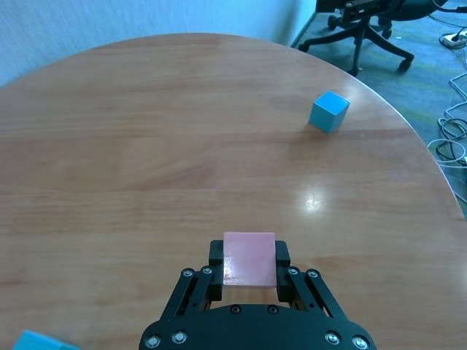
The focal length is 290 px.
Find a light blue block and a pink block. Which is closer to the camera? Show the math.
Light blue block: pixel (330, 107), depth ≈ 31.7 cm
Pink block: pixel (249, 251), depth ≈ 16.5 cm
Depths: 16.5 < 31.7
Closer to the camera: pink block
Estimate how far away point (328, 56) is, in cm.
174.5
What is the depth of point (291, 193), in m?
0.289
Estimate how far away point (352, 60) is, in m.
1.710
